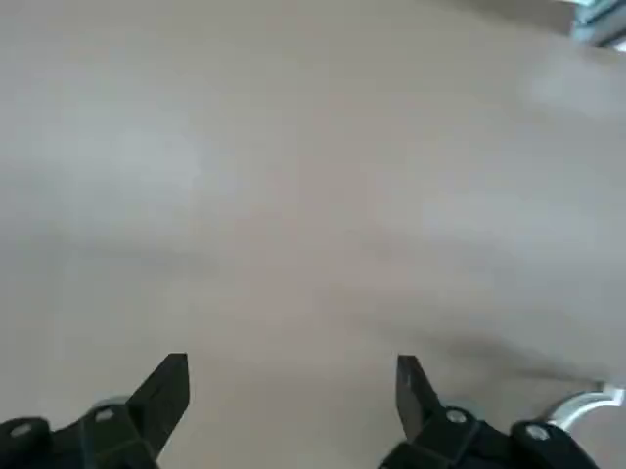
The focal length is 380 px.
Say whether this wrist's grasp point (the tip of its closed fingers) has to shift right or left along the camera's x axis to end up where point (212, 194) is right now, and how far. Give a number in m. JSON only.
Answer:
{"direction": "left", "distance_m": 0.113}

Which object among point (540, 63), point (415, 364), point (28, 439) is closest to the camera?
point (28, 439)

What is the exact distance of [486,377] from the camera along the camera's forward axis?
46.9 cm

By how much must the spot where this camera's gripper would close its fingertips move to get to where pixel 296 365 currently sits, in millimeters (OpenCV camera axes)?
(-14, 105, 310)

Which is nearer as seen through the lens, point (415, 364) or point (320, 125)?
point (415, 364)

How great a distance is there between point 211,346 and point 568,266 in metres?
0.448

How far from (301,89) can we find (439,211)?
0.218 m

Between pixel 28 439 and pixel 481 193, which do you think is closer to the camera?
pixel 28 439

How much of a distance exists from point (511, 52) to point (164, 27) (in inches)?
15.97

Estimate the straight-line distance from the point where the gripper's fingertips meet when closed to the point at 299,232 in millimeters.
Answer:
305

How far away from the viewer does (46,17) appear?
0.436 metres

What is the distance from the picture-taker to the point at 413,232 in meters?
0.456

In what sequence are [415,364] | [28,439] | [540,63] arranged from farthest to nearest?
[540,63], [415,364], [28,439]

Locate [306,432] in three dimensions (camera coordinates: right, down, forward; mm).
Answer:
(-10, 241, 472)

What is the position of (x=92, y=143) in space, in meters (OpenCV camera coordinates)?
(-0.264, -0.115, 0.447)

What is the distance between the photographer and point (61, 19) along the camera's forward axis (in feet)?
1.433

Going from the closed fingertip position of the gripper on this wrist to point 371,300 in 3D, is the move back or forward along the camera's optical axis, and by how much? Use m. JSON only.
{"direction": "forward", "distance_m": 0.305}

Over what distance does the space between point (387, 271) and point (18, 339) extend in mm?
460

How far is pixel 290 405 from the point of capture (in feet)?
1.541

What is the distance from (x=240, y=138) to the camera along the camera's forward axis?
44.7 cm

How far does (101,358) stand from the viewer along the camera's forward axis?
0.464 metres

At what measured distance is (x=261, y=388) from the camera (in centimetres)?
46.8

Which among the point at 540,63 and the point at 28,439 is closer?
the point at 28,439

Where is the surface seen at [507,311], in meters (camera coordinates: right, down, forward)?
(0.236, 0.088, 0.463)

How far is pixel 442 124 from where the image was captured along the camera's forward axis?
447mm

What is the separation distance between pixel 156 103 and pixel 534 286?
1.660 feet

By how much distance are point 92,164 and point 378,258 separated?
35.9 centimetres
